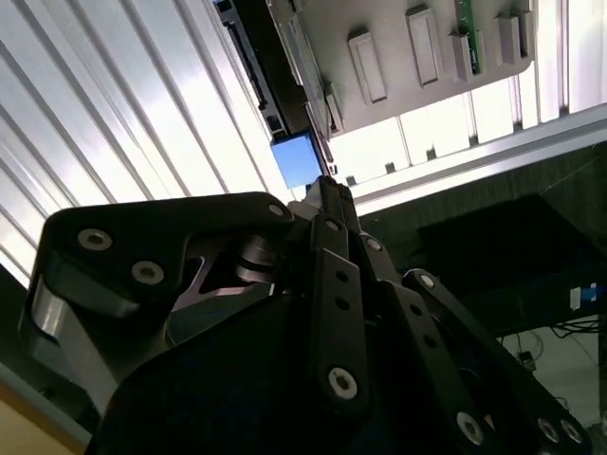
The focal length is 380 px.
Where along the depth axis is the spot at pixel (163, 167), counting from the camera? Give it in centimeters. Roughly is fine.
37 cm
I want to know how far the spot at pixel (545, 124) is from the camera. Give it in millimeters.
335 mm
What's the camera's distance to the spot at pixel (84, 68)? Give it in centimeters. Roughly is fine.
32 cm
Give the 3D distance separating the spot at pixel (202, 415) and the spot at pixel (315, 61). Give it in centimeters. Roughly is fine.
29 cm
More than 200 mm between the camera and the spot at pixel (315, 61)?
Yes
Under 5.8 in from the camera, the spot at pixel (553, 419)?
Yes
